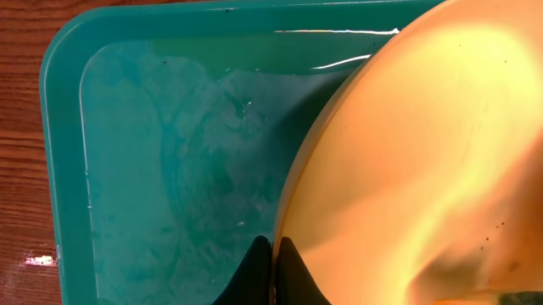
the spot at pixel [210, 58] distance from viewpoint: 16.9 cm
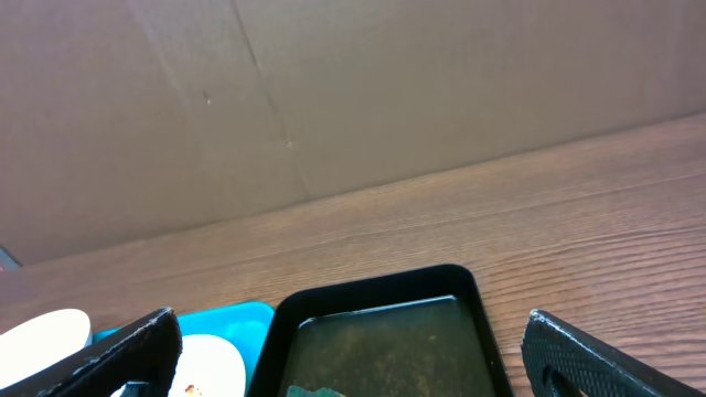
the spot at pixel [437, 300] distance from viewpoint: 34.6 cm
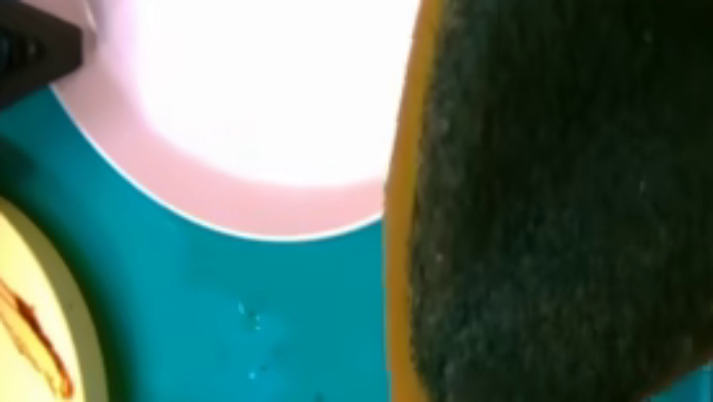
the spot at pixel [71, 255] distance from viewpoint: 35.1 cm
